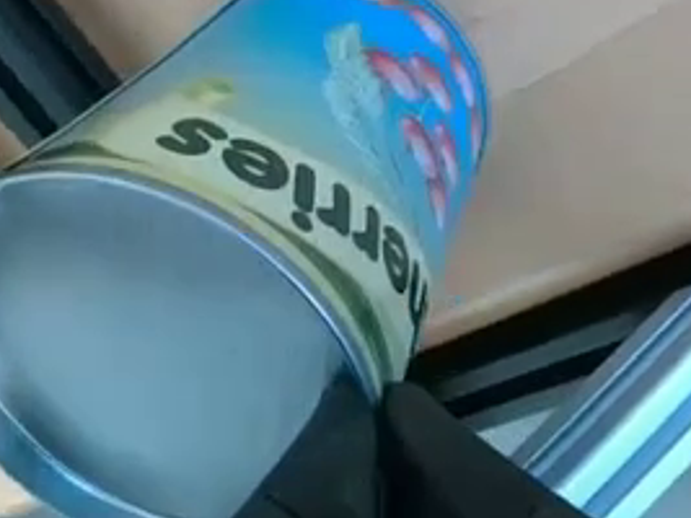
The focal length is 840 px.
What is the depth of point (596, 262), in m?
0.18
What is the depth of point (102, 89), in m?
0.20
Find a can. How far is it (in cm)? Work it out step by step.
Pixel: (185, 268)
Edge pixels: (105, 100), (335, 373)
Apparent size = √((335 - 105)² + (373 - 100)²) = 357 px
Physical size ≈ 4.8 cm
Distance = focal length · physical size / apparent size = 840 · 4.8 / 357 = 11.3 cm
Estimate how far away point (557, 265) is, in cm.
18.8
